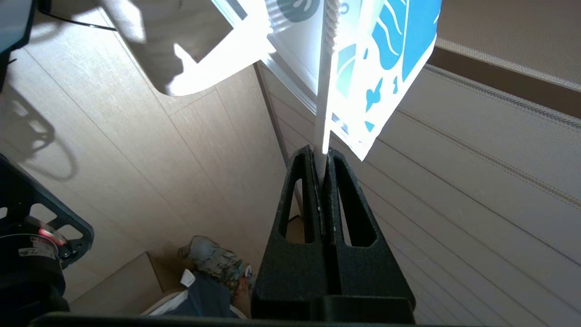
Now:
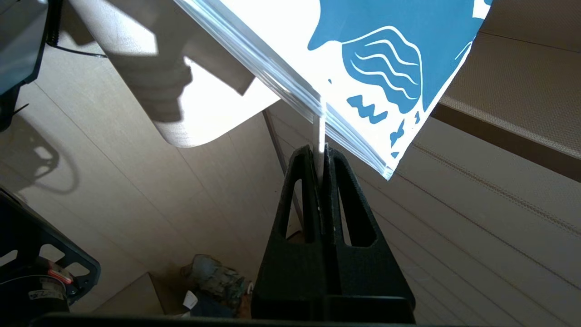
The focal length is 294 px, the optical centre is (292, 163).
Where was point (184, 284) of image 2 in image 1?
[182, 264]
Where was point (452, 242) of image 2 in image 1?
[451, 221]
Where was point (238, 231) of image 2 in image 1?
[236, 213]
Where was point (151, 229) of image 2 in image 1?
[149, 208]
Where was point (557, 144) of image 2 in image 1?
[569, 82]
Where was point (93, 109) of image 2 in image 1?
[89, 82]
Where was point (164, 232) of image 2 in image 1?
[162, 212]
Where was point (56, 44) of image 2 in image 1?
[49, 12]
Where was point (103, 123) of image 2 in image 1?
[99, 97]
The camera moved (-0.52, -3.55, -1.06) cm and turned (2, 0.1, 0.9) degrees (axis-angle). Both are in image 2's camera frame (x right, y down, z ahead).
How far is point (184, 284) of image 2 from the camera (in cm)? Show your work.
Same point in image 1: (182, 264)
Lens distortion: small
Without the rotation = (182, 264) rotated by (-2, -0.1, -0.9) degrees = (182, 277)
Parallax in y = 277 − 284 = -7 px, too small to triangulate
Depth by eye ≈ 141.8 cm
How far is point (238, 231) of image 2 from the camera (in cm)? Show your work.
Same point in image 1: (236, 213)
Lens distortion: small
Without the rotation = (236, 213) rotated by (-2, -0.1, -0.9) degrees = (236, 225)
Parallax in y = 225 − 231 = -6 px, too small to triangulate
Depth by eye ≈ 146.5 cm
